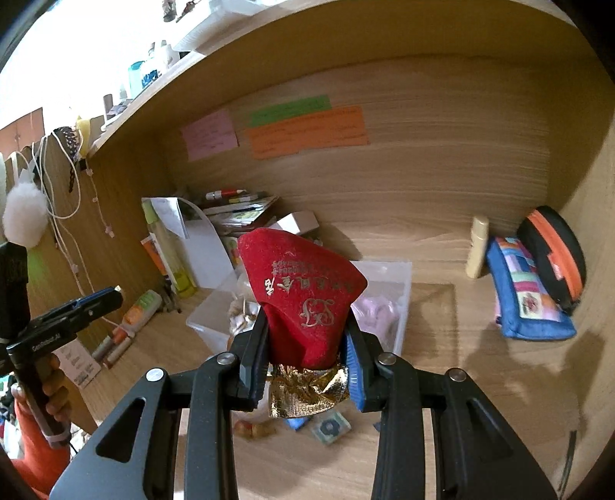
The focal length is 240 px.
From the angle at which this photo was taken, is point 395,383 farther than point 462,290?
No

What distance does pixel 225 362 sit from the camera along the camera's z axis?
7.2 centimetres

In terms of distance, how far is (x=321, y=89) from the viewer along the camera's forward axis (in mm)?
297

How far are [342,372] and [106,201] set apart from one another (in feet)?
1.69

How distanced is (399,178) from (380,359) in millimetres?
324

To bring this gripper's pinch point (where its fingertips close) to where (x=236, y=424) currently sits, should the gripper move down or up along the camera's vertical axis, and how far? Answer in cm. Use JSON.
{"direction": "down", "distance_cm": 14.1}

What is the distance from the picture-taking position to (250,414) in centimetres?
19.3

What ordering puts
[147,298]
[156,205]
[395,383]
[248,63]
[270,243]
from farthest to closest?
1. [147,298]
2. [156,205]
3. [248,63]
4. [270,243]
5. [395,383]

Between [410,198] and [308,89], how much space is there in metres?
0.23

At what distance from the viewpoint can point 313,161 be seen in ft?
1.22

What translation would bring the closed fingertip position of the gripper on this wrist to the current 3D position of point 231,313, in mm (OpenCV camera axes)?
(-98, 41, 172)

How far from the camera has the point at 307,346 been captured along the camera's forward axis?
0.09 meters

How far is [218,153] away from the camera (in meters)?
0.43

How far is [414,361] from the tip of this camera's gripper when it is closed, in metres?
0.19

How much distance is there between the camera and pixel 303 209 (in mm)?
428

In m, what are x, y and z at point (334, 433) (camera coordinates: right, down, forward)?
(0.029, 0.168, 0.177)

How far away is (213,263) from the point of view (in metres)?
0.41

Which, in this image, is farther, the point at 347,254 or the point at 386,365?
the point at 347,254

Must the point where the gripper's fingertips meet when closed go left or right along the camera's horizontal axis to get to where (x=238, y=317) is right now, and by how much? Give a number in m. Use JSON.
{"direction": "left", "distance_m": 0.087}

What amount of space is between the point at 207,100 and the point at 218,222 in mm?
207

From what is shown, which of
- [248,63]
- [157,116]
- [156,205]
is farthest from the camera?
[156,205]

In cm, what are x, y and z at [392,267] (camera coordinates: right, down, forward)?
(11.0, 1.4, 28.3)

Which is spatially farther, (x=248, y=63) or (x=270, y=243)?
(x=248, y=63)

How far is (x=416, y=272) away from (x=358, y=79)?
31.9cm

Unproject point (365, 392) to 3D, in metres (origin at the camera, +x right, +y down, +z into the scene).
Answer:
(0.019, 0.042, 0.063)

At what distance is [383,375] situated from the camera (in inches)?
2.72

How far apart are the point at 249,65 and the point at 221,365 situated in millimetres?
274
